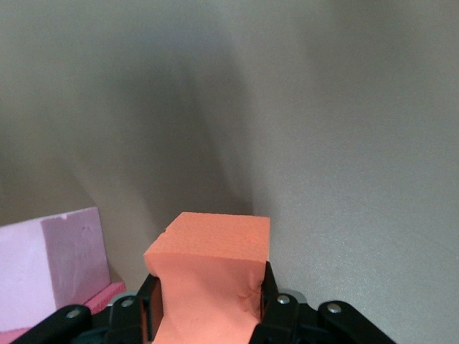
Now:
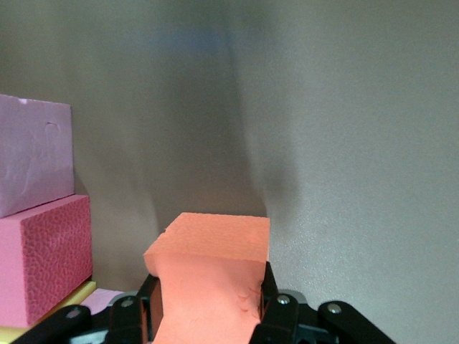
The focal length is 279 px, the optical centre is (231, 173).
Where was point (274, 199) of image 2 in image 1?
[286, 254]
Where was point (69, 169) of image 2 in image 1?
[104, 262]
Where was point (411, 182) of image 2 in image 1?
[401, 215]
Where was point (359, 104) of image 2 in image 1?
[339, 159]
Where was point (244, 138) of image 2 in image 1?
[249, 206]
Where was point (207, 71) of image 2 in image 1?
[207, 157]
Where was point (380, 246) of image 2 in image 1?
[390, 277]
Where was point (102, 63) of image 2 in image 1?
[119, 167]
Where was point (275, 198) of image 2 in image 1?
[286, 252]
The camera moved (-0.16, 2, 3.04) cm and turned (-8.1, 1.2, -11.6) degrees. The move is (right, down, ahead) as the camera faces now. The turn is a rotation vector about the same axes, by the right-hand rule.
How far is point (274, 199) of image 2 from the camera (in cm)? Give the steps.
Match in image 1: (286, 254)
Lens distortion: small
With the camera's turn undone = (286, 254) rotated by (8.1, -1.2, 11.6) degrees = (265, 221)
Shift in y = 221 - 199 = 22 px
Pixels from centre = 221 - 173 = 48 px
Depth = (focal length * move down - pixels from centre * move ahead) / shift = (279 * 2 - 48 * 3.04) / 22 = (558 - 145.92) / 22 = 412.08 / 22 = 18.7 cm
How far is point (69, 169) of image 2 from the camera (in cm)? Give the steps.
Match in image 1: (104, 262)
Lens distortion: small
With the camera's turn undone = (104, 262) rotated by (8.1, -1.2, 11.6) degrees = (89, 194)
Shift in y = 194 - 169 = 25 px
Pixels from centre = 194 - 173 = 21 px
Depth = (focal length * move down - pixels from centre * move ahead) / shift = (279 * 2 - 21 * 3.04) / 25 = (558 - 63.84) / 25 = 494.16 / 25 = 19.8 cm
